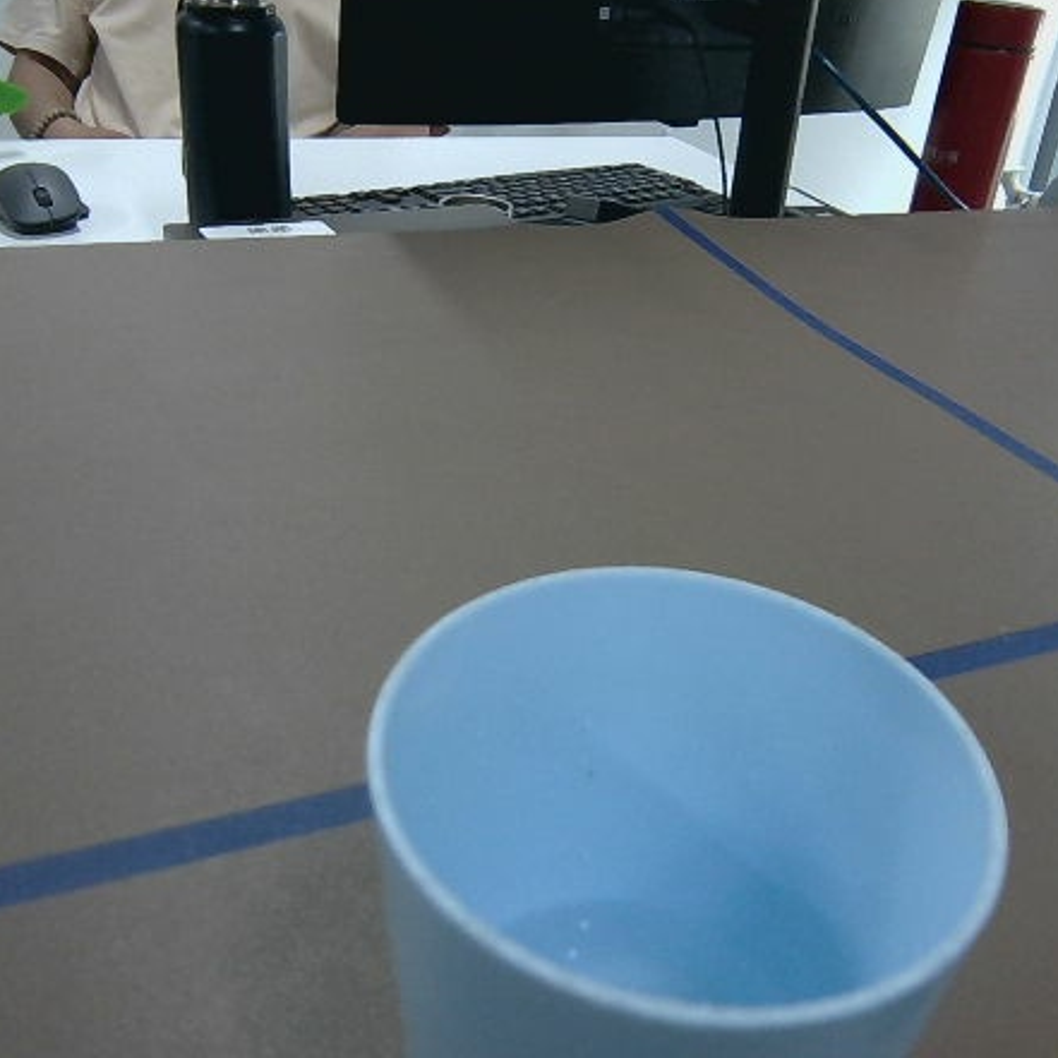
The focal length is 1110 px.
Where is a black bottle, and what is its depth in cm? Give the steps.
Location: (231, 39)
Edges: (181, 82), (286, 79)
Size in the image = √((286 − 181)² + (82 − 79)²) = 105 px
Physical size ≈ 6.6 cm
Distance = focal length × physical size / size in the image = 1110 × 6.6 / 105 = 69.8 cm
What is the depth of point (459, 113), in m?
0.710
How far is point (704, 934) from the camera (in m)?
0.186
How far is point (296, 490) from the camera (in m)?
0.351
